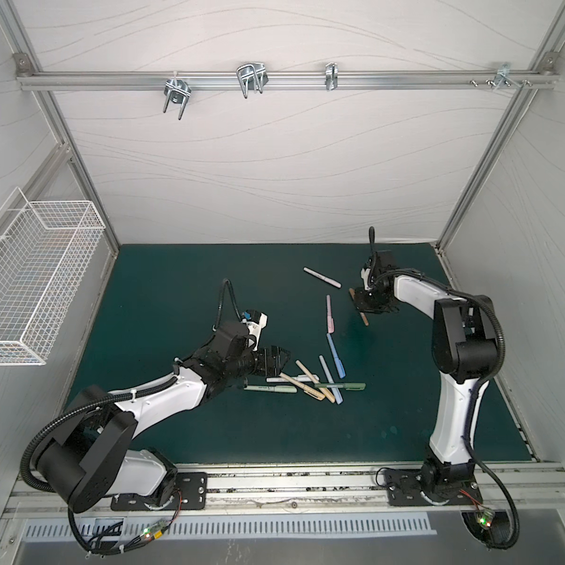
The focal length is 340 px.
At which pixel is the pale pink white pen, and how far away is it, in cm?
(321, 277), 115.3 cm
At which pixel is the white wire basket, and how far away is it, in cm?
(12, 294), 70.3 cm
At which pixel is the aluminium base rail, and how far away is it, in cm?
(336, 488), 77.0 cm
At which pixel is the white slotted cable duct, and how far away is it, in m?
(208, 526), 0.717 m
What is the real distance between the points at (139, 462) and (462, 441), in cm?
57.2
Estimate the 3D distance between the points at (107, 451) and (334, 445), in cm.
55.7
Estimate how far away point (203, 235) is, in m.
1.237
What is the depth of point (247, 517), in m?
0.725
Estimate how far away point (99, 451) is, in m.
0.427
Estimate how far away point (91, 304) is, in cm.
111.8
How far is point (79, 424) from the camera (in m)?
0.444
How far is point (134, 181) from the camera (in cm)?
104.8
